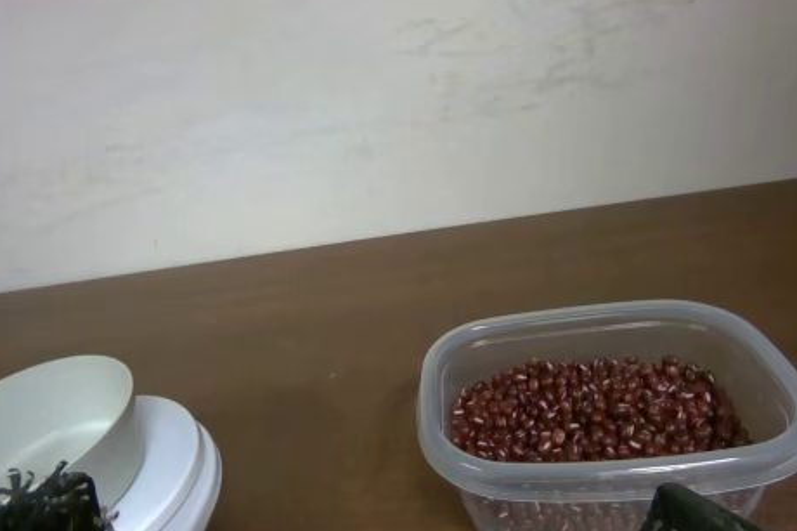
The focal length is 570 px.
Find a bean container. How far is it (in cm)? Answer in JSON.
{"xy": [546, 507], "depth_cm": 22.9}
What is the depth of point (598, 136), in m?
0.56
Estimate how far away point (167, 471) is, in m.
0.31
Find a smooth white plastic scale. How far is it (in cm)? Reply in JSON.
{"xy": [165, 507], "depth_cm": 28.5}
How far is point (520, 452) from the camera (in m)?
0.26
